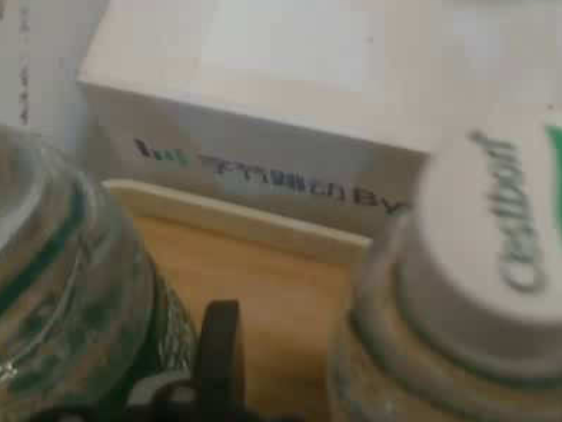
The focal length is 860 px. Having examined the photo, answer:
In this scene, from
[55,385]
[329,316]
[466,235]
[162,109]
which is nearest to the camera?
[466,235]

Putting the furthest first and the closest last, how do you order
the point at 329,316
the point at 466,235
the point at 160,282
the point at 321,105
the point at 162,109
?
the point at 321,105, the point at 329,316, the point at 162,109, the point at 160,282, the point at 466,235

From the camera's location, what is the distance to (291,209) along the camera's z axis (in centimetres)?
30.8

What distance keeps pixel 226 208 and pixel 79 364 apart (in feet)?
0.412

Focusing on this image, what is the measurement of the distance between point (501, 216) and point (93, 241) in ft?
0.317

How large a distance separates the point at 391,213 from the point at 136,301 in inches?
4.41

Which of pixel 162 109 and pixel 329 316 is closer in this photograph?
pixel 162 109

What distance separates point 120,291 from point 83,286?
1.6cm

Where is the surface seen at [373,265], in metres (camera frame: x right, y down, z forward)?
(0.016, 0.009, 0.150)

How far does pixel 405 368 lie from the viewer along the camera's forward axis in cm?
14.0

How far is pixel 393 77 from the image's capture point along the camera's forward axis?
13.47 inches

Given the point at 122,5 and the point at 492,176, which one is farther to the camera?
the point at 122,5

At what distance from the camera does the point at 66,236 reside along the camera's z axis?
0.171 m

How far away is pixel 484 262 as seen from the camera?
109 millimetres

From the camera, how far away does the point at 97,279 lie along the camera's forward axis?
0.602 feet

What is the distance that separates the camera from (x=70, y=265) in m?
0.173

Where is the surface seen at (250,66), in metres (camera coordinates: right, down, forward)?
(-0.012, -0.059, 0.351)

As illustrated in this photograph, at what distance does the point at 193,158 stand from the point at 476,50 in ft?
0.418

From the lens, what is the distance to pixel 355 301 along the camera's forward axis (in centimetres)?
15.8

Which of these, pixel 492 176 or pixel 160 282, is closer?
pixel 492 176

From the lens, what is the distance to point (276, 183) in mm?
292

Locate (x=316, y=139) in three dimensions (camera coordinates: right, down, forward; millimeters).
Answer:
(11, -21, 257)
